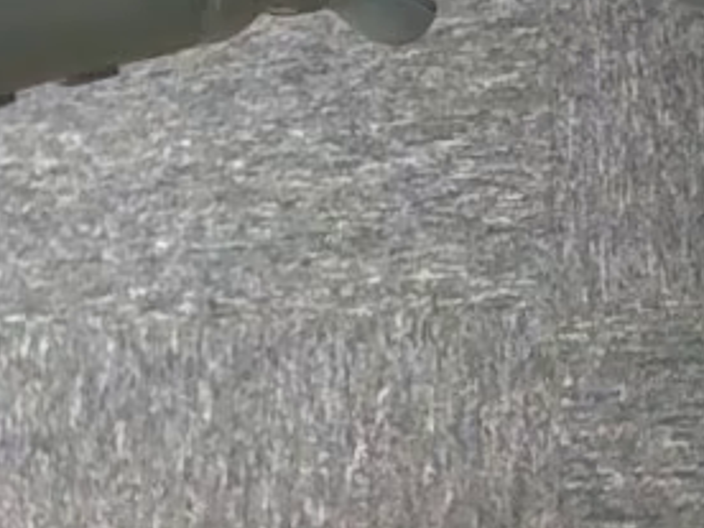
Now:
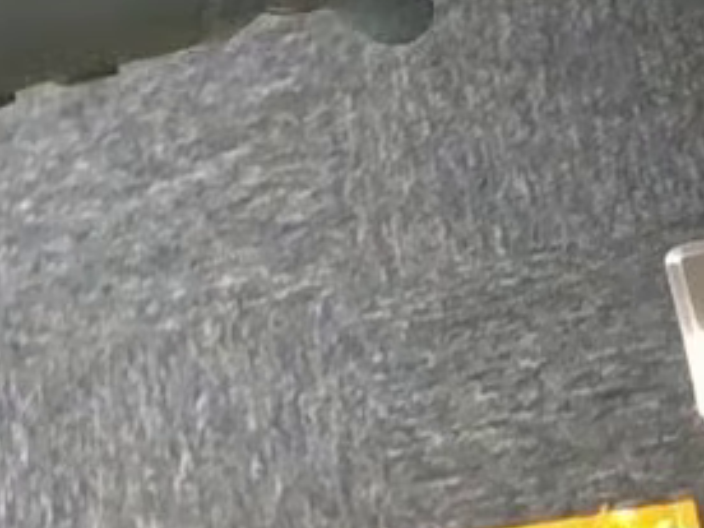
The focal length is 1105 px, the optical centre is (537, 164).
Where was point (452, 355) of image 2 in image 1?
[646, 394]
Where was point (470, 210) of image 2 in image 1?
[686, 242]
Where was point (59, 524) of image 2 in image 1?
[232, 490]
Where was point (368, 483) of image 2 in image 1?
[540, 511]
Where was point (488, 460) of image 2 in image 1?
[669, 512]
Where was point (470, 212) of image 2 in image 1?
[685, 245]
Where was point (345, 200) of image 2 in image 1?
[556, 210]
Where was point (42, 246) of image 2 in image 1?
[248, 208]
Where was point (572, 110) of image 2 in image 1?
out of view
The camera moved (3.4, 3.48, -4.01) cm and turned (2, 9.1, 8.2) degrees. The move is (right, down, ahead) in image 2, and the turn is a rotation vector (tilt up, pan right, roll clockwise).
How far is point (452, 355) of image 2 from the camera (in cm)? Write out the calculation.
In image 1: (646, 394)
Lens distortion: small
Without the rotation = (646, 394) rotated by (-2, -9.1, -8.2) degrees = (505, 428)
Shift in y = 428 - 355 = 73 px
Pixels from centre = 428 - 164 = 264 px
Depth = (focal length × move down - pixels from centre × move ahead) / shift = (1105 × 3.48 - 264 × (-4.01)) / 73 = (3845.4 - (-1058.64)) / 73 = 4904.04 / 73 = 67.2 cm
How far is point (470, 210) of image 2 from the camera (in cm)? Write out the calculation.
In image 1: (686, 242)
Lens distortion: small
Without the rotation = (686, 242) rotated by (-2, -9.1, -8.2) degrees = (523, 270)
Shift in y = 270 - 210 = 60 px
Pixels from centre = 270 - 164 = 106 px
Depth = (focal length × move down - pixels from centre × move ahead) / shift = (1105 × 3.48 - 106 × (-4.01)) / 60 = (3845.4 - (-425.06)) / 60 = 4270.46 / 60 = 71.2 cm
